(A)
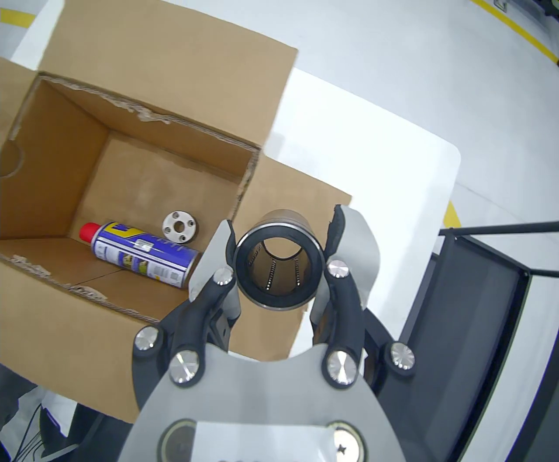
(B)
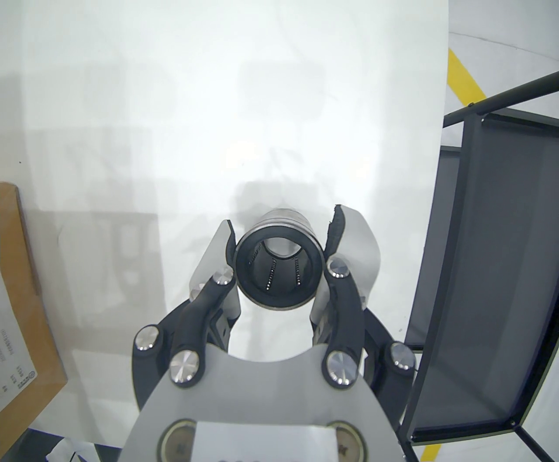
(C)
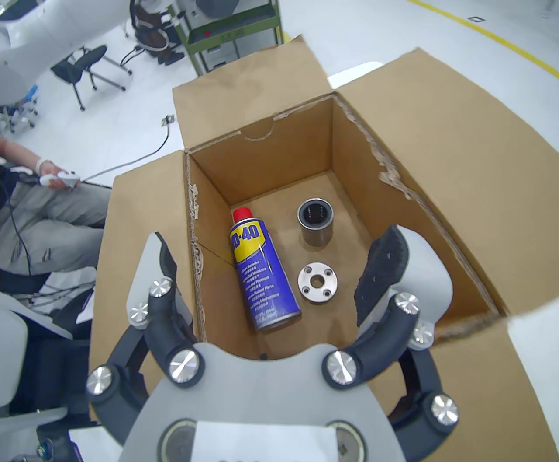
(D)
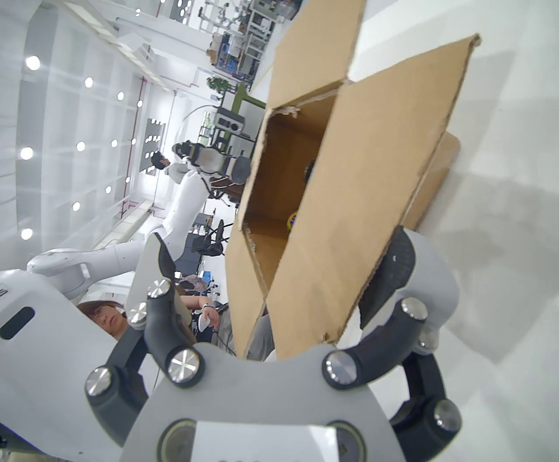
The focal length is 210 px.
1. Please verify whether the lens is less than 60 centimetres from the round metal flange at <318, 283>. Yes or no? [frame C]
yes
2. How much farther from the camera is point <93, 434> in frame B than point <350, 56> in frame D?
7.9 centimetres
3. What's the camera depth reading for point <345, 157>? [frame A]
42.0 centimetres
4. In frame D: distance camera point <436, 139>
8.1 centimetres
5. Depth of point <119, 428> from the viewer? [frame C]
5.2 centimetres
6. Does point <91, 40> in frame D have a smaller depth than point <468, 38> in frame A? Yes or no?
no
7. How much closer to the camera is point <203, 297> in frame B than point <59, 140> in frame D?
389.4 centimetres
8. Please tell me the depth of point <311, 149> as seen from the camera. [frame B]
17.3 centimetres
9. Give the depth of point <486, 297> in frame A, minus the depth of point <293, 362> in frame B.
58.9 centimetres
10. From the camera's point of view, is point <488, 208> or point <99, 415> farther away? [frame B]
point <488, 208>
